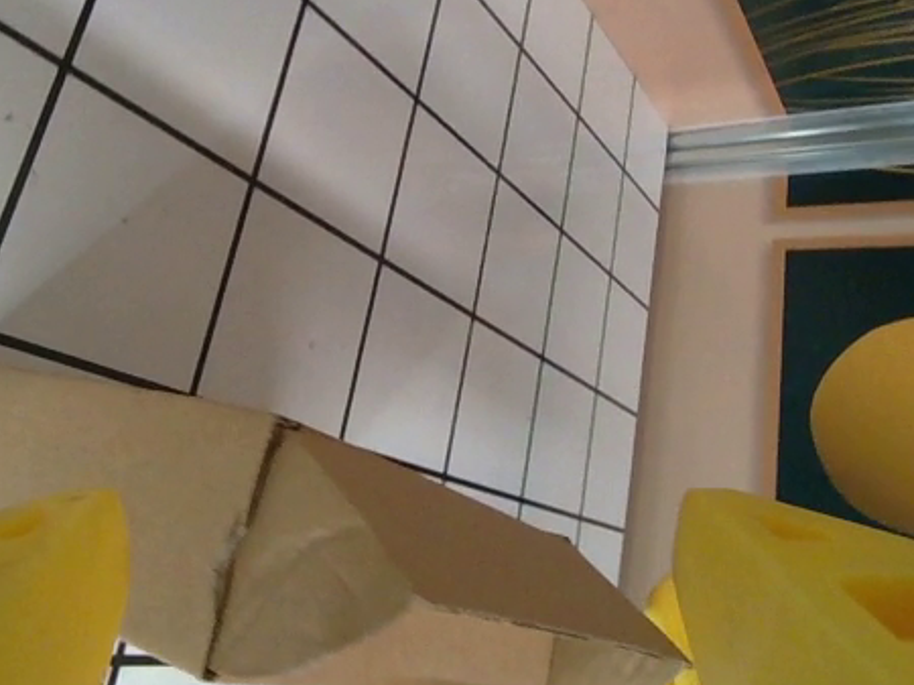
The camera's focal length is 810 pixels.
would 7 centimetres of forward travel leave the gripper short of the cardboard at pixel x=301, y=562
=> no
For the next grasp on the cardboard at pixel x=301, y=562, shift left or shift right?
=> left
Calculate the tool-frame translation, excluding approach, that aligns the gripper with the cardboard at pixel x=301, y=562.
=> left by 1.8 centimetres, down by 5.0 centimetres
